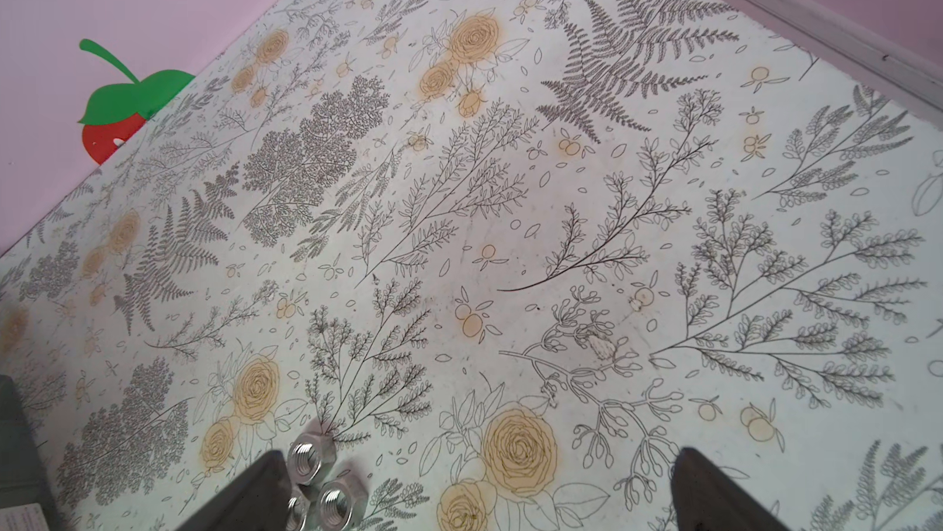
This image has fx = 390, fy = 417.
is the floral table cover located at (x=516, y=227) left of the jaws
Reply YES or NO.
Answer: NO.
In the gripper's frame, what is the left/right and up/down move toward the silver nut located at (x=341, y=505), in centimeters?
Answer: It's 8.0 centimeters to the left and 13.1 centimeters down in the gripper's frame.
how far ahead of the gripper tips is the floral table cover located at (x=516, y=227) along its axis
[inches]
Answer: 6.3 inches ahead.
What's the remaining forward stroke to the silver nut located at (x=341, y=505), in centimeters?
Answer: 7.6 centimeters ahead.
